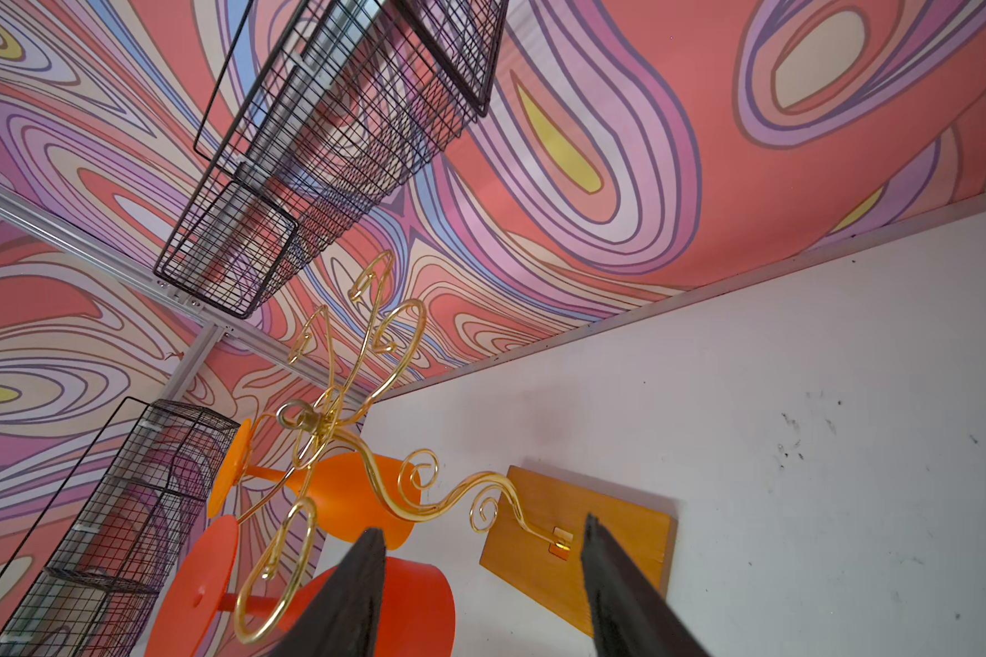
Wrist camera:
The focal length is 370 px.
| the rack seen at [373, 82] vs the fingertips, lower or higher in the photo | higher |
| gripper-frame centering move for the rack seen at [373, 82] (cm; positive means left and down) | [11.4, -13.3] |
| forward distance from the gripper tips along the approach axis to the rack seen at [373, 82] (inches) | 15.5 |
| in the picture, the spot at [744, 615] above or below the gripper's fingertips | below |
